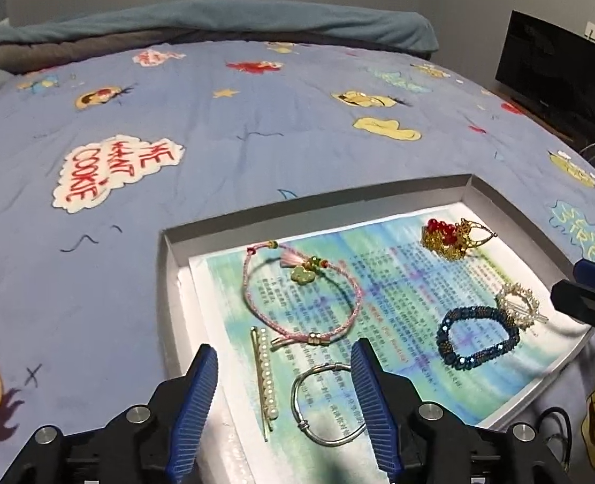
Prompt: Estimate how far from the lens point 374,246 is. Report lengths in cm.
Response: 25.4 cm

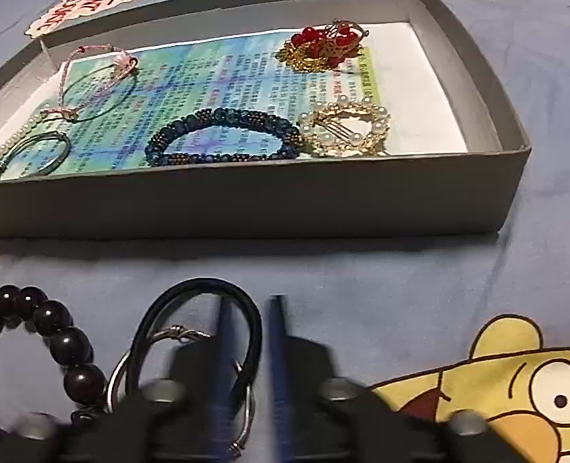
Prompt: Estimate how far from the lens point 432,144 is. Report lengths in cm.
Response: 16.3 cm

